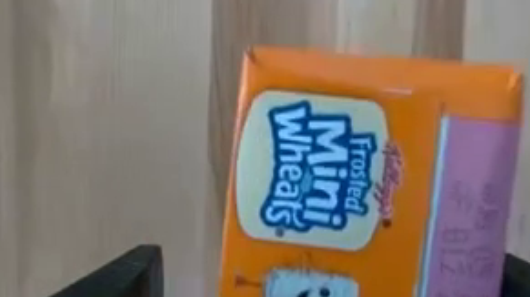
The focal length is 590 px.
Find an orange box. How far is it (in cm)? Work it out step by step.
Pixel: (377, 137)
Opposite edges: (222, 267), (497, 294)
Apparent size = sqrt((497 - 222)^2 + (294 - 267)^2) = 276 px
True size ≈ 4.1 cm
Depth = focal length * true size / apparent size = 590 * 4.1 / 276 = 8.8 cm
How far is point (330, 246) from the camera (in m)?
0.087
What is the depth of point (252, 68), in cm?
8.7
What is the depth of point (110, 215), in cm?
21.5
